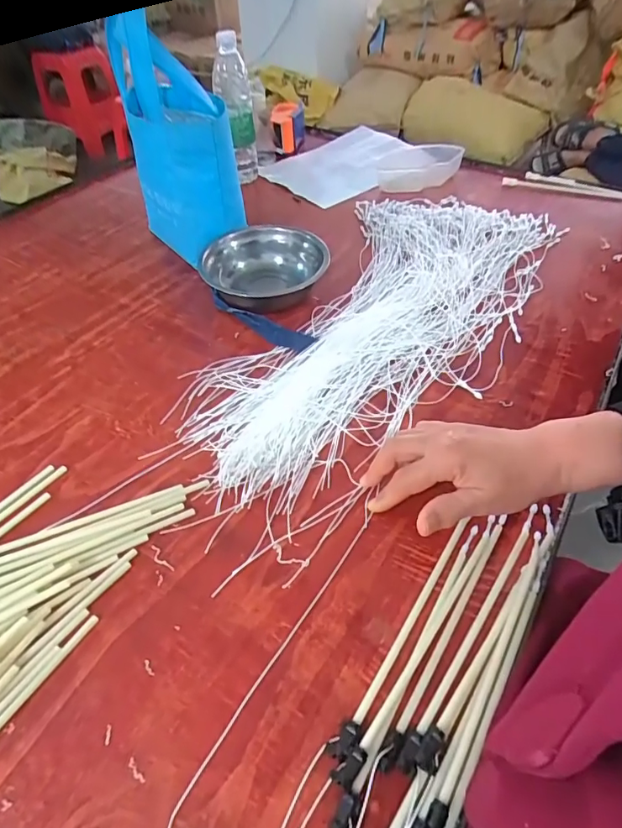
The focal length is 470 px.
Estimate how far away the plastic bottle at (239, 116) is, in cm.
79.9
